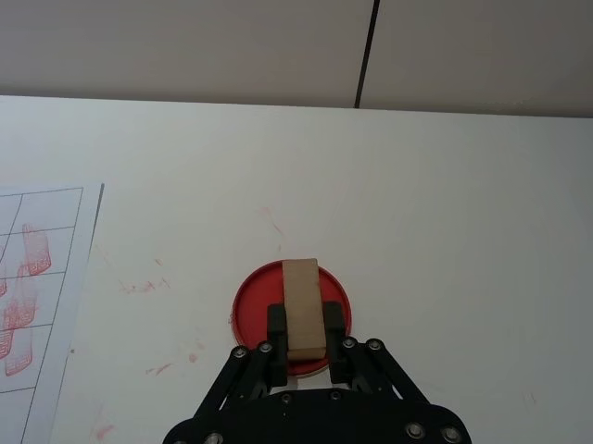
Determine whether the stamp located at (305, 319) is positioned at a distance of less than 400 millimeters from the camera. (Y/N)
Y

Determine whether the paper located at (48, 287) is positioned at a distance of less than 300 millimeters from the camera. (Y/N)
Y

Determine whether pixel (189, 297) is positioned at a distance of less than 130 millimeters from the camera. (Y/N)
N

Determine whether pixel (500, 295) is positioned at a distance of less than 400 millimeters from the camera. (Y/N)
Y

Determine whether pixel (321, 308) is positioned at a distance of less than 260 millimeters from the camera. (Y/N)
Y

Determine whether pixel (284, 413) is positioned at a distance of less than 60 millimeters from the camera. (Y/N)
N

